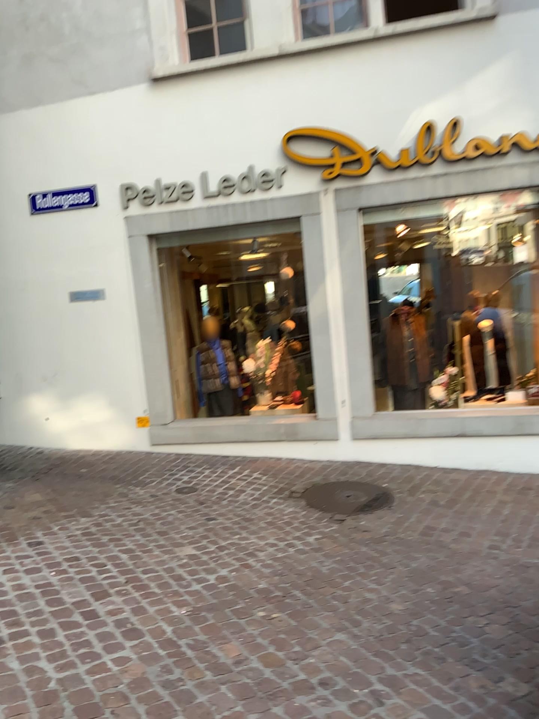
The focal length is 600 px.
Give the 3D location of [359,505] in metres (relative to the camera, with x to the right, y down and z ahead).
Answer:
(0.67, 1.12, 4.53)

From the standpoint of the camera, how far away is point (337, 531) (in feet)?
13.1

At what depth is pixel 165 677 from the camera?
2.33 meters

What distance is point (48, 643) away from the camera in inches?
99.5

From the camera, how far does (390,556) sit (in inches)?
141

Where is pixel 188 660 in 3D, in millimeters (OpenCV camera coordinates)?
(-337, 1237, 2441)

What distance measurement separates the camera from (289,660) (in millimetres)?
2465

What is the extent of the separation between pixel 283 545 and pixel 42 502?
6.25 ft

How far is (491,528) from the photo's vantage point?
13.2 ft

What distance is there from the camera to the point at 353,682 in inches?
91.7

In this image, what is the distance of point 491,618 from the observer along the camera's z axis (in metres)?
2.85

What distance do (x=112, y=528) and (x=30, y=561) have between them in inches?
26.1

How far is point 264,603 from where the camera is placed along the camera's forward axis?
2.94 meters

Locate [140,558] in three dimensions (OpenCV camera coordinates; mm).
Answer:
(-752, 1163, 3447)
